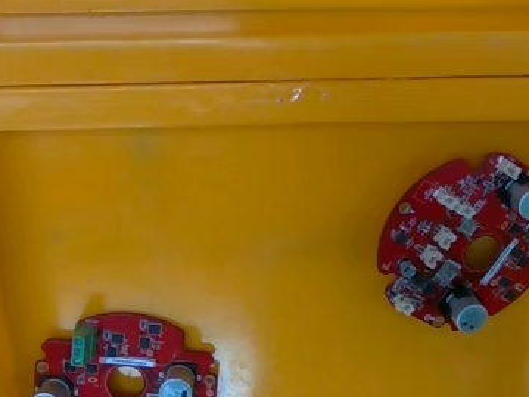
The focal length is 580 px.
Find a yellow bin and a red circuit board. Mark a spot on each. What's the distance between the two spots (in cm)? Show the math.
Yellow bin: pixel (230, 99), depth: about 19.6 cm
Red circuit board: pixel (149, 347), depth: about 29.1 cm
Difference across the image: about 12.6 cm
Depth difference = 29.1 - 19.6 = 9.5 cm
Straight-line distance = sqrt(difference across the image^2 + depth difference^2) = sqrt(12.6^2 + 9.5^2) = 15.8 cm
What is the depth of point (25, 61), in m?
0.190
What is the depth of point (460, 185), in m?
0.262
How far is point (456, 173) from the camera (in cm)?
26.1
